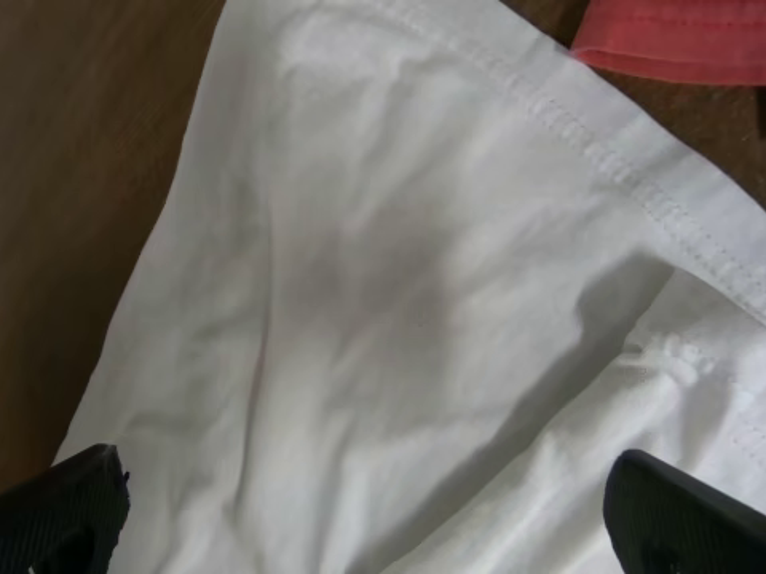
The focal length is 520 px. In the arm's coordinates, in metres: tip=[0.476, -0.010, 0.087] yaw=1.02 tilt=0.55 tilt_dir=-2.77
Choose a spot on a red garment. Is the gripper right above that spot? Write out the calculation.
Red garment: pixel (758, 42)
Spot straight below the gripper: (485, 360)
Error right in the image ≈ 0.070 m
Error up in the image ≈ 0.093 m
Image right, in the arm's axes = (cos(yaw), sin(yaw)) = (cos(1.02), sin(1.02)) = (0.523, 0.852)
Image up, in the arm's axes = (-sin(yaw), cos(yaw)) = (-0.852, 0.523)
Move = error right × image right + error up × image up = 0.070 × (0.523, 0.852) + 0.093 × (-0.852, 0.523) = (-0.043, 0.108) m
Goal = tip + move = (0.476, -0.010) + (-0.043, 0.108) = (0.433, 0.098) m
Length of the move = √((-0.043)² + 0.108²) = 0.116 m
Lined up (within 0.02 m)? 0.116 ≥ 0.02, so no
